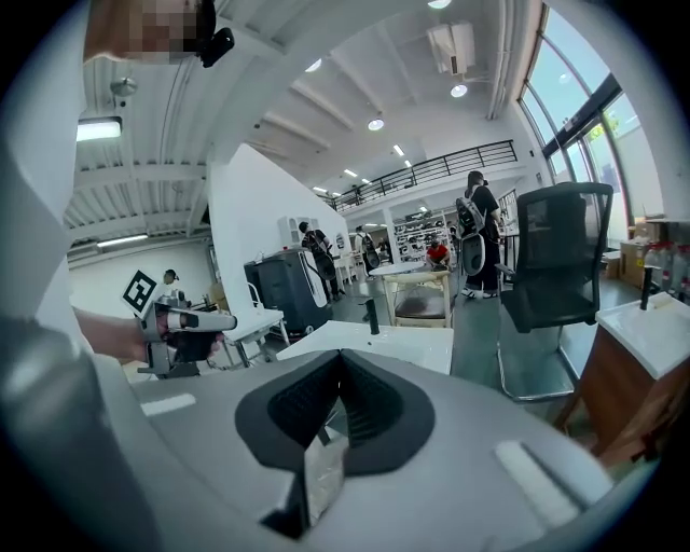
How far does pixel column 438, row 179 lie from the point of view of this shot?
~465 centimeters.

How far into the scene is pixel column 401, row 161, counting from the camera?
~522 centimeters.

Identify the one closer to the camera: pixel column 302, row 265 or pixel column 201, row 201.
Pixel column 302, row 265.

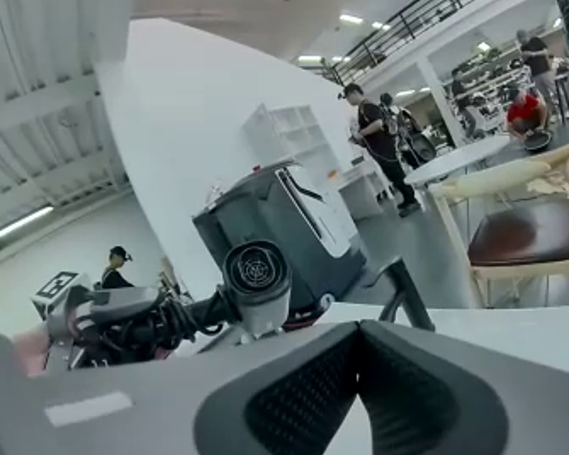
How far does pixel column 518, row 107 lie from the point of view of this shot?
~221 centimeters.

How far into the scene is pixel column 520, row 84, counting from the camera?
~302 centimeters.

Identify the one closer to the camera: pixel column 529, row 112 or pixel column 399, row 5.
Pixel column 529, row 112.

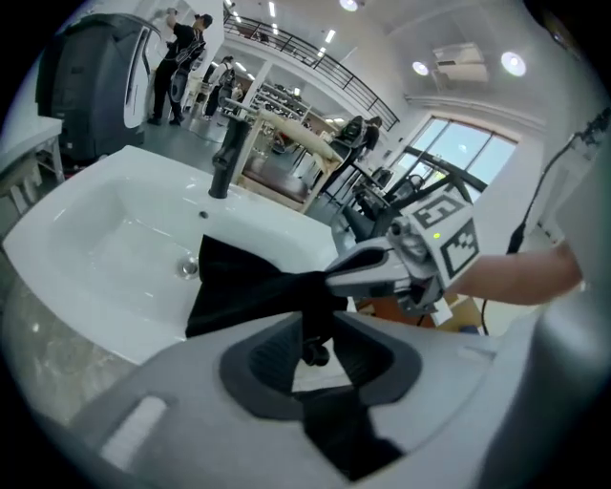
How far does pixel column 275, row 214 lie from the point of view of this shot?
~38 centimeters.

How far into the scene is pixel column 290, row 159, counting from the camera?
~317 centimeters.

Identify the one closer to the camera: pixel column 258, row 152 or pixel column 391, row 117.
Pixel column 258, row 152.

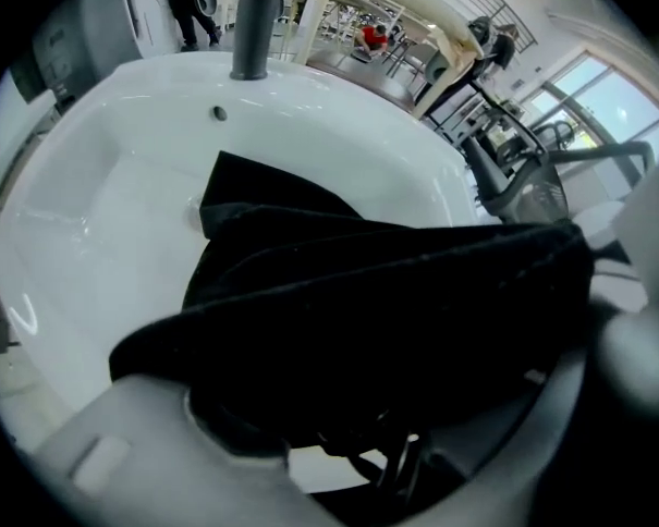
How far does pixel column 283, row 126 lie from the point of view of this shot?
~14 centimeters.

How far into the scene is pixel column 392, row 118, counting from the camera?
~17 centimeters.

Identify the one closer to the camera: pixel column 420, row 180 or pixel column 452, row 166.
Pixel column 420, row 180.

